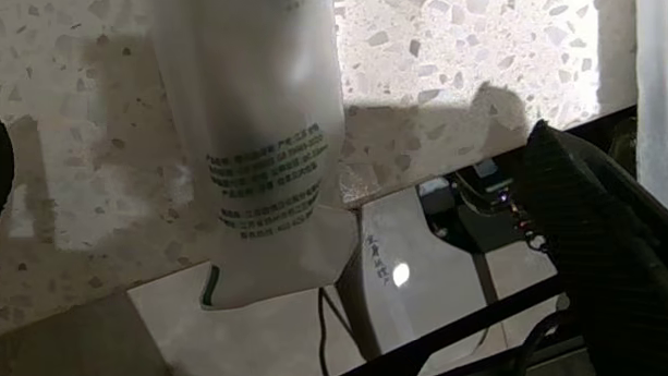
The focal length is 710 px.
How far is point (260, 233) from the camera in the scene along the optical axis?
5.10 inches

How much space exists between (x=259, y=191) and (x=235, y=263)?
1.7cm

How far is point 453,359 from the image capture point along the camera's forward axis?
0.971ft

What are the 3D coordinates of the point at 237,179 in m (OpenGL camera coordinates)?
(-0.018, 0.002, -0.125)

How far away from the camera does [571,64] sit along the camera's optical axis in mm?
152

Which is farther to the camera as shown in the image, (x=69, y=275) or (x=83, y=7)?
(x=69, y=275)

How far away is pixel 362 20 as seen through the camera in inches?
5.47

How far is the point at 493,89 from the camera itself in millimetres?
151

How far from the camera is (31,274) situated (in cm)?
14.9

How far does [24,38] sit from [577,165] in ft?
0.328

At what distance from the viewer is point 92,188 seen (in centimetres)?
14.3

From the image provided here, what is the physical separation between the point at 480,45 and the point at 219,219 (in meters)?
0.062

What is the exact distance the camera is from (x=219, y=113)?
0.120 metres

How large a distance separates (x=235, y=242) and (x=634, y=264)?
6.5 centimetres

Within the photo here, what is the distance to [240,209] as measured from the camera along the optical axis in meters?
0.127

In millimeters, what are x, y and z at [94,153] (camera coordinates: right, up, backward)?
(-49, 7, -139)

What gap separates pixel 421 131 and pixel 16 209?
8.7 cm

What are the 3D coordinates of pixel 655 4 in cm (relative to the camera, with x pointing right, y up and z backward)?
(5.4, 3.1, -13.2)

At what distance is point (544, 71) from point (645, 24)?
2.2 centimetres

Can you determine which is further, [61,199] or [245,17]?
[61,199]
